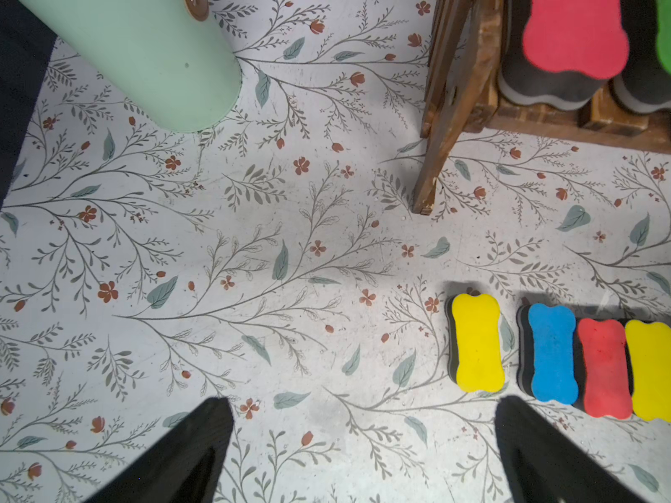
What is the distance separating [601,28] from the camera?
9.1 centimetres

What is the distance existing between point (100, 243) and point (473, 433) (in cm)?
37.0

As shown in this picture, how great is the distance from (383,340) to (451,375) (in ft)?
0.199

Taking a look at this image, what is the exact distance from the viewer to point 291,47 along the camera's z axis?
0.305 meters

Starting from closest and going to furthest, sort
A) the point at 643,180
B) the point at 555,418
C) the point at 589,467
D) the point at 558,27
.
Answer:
the point at 589,467, the point at 558,27, the point at 555,418, the point at 643,180

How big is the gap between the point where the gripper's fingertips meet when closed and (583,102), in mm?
143

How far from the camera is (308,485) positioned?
0.757 feet

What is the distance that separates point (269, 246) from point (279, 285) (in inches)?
1.42

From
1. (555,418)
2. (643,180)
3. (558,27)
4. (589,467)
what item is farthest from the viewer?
(643,180)

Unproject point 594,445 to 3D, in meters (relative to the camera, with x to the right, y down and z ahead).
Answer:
(0.212, 0.148, 0.213)

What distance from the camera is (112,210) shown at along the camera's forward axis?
11.43 inches

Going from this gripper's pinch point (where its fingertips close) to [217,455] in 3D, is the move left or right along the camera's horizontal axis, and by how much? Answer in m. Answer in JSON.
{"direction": "left", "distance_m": 0.046}

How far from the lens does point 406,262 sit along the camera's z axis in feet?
0.832

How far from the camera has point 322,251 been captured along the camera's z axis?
263 mm

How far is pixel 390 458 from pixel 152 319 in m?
0.235

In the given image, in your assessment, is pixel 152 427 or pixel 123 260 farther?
pixel 123 260

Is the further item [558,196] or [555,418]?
[558,196]

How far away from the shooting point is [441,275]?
248 mm

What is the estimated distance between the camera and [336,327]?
250 millimetres

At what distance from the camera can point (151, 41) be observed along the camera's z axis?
8.29 inches

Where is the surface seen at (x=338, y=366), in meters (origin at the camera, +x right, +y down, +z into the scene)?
(0.004, 0.093, 0.244)

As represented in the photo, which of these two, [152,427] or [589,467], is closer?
[589,467]

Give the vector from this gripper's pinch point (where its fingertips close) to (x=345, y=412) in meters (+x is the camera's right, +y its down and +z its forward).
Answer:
(0.001, 0.076, 0.142)

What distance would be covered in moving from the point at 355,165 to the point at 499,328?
19.2 cm

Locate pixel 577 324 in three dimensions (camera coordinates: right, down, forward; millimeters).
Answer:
(195, 55, 212)

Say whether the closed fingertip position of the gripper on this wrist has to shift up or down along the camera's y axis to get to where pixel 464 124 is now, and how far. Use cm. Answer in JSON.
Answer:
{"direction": "up", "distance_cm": 10.8}

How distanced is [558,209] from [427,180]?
15.5 centimetres
